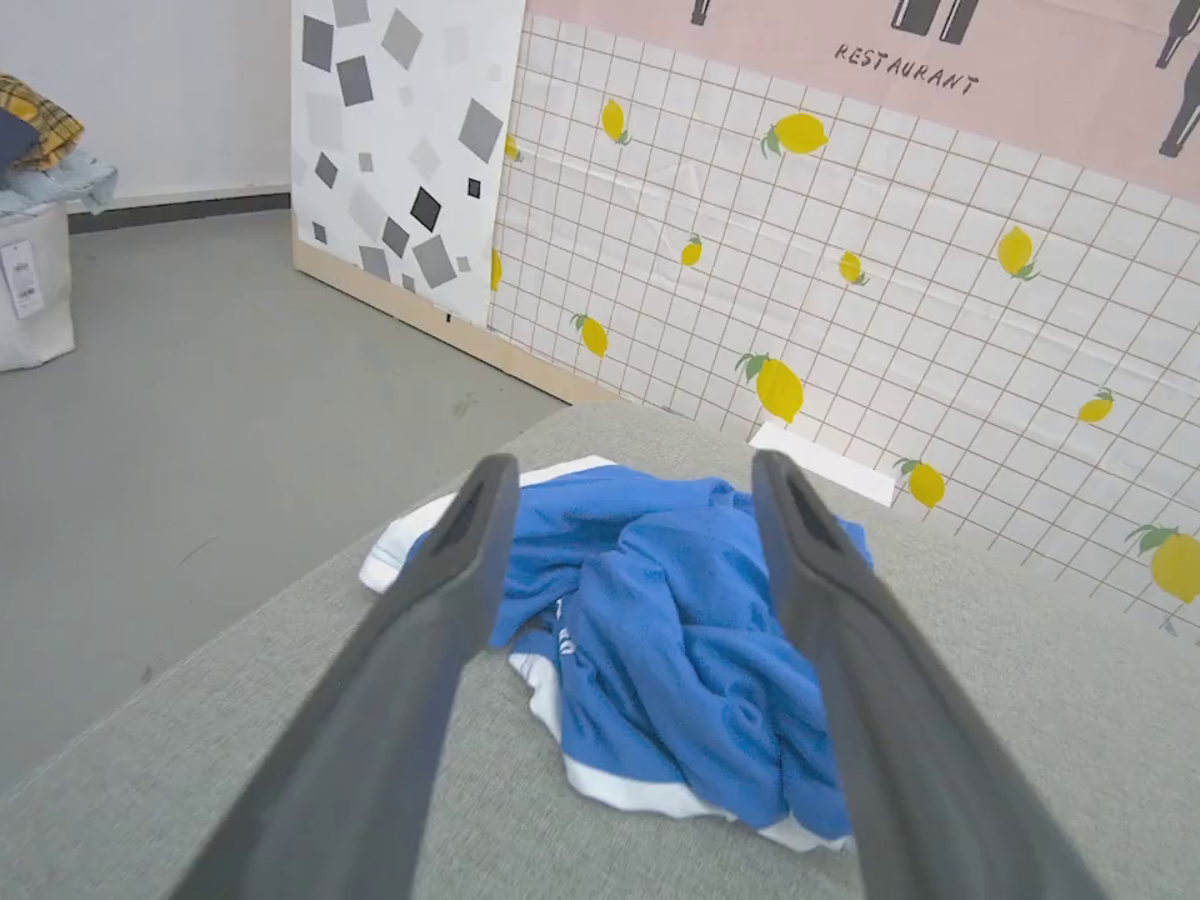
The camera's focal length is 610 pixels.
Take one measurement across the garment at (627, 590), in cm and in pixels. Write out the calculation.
Physical size: about 15.8 cm
Endpoints: (581, 461), (708, 814)
Apparent size = sqrt((708 - 581)^2 + (814 - 461)^2) = 375 px
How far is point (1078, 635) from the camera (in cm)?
36.2
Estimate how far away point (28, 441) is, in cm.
83.6
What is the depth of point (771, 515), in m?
0.095
